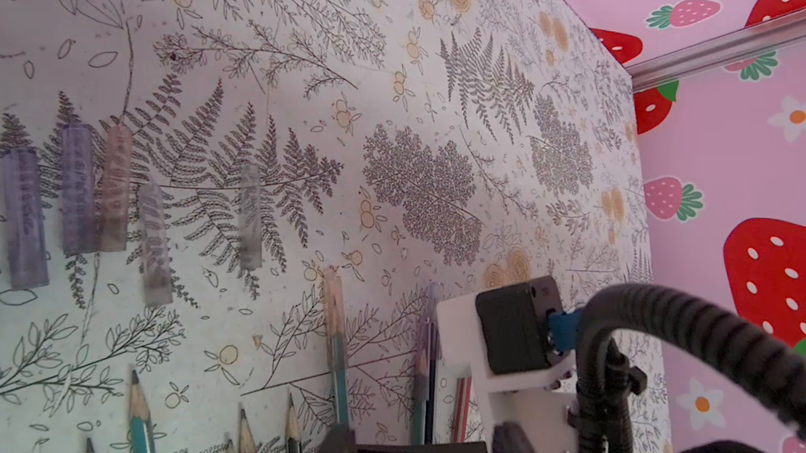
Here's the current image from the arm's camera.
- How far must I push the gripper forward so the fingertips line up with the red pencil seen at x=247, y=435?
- 0.080 m
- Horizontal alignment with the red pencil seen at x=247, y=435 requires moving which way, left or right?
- left
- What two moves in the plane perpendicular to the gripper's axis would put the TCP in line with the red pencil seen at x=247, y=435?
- left: 0.081 m, then down: 0.110 m
